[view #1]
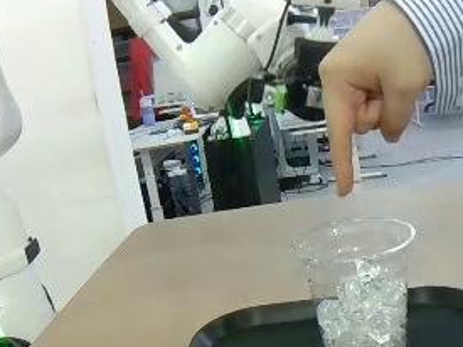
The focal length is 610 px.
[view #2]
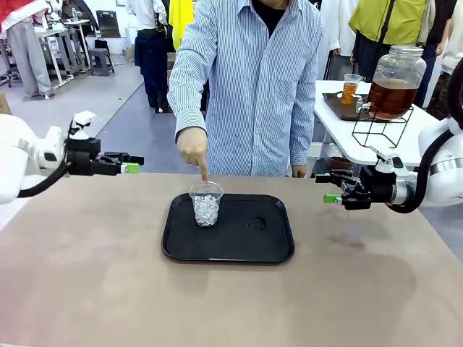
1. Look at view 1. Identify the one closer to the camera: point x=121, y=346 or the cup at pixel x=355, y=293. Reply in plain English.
The cup at pixel x=355, y=293, I think.
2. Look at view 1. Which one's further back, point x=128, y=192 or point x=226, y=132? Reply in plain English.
That would be point x=226, y=132.
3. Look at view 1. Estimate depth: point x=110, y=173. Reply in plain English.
Looks like 1.95 m.
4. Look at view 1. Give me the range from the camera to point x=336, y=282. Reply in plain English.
Around 0.40 m.
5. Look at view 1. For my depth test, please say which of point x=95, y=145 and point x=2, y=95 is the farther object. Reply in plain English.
The more distant is point x=95, y=145.
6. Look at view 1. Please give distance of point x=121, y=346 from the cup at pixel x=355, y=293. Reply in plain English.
I'd say 0.27 m.
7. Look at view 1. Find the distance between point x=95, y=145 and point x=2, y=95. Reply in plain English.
It comes to 1.08 m.
